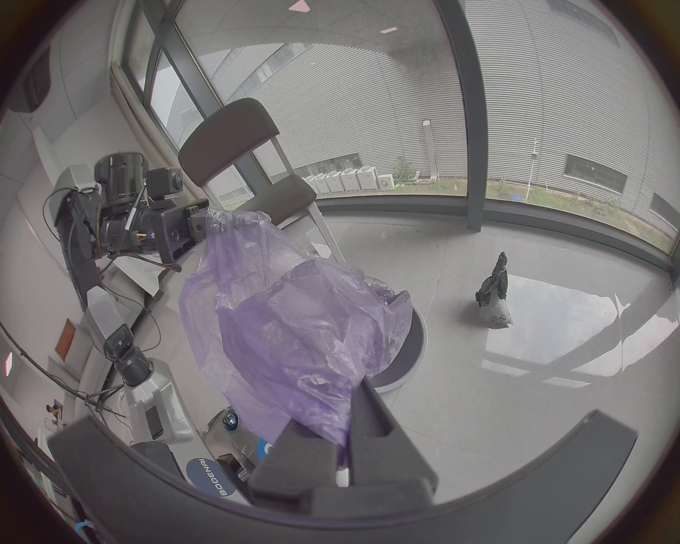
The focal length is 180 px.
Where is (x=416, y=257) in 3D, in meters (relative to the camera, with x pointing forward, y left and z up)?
(0.728, -0.323, 0.064)

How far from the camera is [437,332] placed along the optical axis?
0.52 meters

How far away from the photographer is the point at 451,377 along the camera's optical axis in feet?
1.39

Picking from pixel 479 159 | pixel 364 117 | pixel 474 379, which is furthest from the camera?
pixel 364 117

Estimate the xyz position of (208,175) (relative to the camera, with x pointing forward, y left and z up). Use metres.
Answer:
(0.572, 0.508, 0.379)

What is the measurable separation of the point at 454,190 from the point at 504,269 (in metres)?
0.53

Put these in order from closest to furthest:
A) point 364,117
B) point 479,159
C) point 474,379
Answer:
point 474,379, point 479,159, point 364,117

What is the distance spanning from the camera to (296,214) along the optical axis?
450 millimetres

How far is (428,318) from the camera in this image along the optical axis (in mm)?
560

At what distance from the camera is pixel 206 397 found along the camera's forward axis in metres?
0.68

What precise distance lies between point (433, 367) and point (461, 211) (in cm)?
69.2

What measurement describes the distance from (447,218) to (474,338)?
1.891 feet

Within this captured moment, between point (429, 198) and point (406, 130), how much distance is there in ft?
1.13

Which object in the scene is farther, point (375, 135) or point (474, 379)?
point (375, 135)

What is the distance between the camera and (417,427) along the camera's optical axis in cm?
38.0

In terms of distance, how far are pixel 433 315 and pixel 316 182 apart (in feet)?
3.50

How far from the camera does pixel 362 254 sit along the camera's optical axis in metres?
0.86

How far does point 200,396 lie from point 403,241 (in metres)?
1.27

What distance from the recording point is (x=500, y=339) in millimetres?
416

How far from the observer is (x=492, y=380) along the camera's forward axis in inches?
14.37

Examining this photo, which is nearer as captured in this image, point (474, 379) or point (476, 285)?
point (474, 379)

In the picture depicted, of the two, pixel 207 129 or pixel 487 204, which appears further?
pixel 487 204

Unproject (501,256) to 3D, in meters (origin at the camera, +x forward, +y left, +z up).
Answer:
(0.403, -0.448, 0.045)
